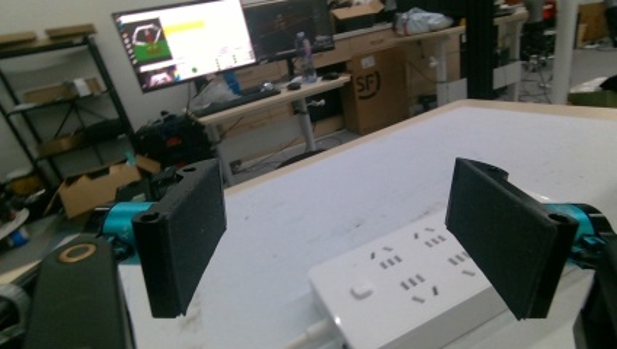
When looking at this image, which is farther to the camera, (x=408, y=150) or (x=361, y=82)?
(x=361, y=82)

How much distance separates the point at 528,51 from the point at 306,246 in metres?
3.231

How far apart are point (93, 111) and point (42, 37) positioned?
62.3 cm

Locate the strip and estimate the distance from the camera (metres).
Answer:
(406, 279), 0.220 metres

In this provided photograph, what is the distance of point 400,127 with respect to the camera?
619 mm

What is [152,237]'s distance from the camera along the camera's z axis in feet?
0.216

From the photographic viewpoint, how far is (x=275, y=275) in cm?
29.8

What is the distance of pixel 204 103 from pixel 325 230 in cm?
145.8

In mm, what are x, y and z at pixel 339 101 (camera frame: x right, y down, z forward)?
(277, -660, 2837)

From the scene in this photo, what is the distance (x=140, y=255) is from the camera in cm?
6.7

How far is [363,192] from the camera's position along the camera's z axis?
1.345ft

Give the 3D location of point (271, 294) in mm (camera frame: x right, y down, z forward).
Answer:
(-33, 105, 276)

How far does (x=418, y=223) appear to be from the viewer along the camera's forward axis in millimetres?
276

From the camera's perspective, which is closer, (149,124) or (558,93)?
(558,93)

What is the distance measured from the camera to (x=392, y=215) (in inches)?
13.70

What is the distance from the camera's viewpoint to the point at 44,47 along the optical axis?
2344 mm

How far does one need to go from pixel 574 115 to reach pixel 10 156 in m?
3.425

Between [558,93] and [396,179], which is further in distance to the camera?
[558,93]
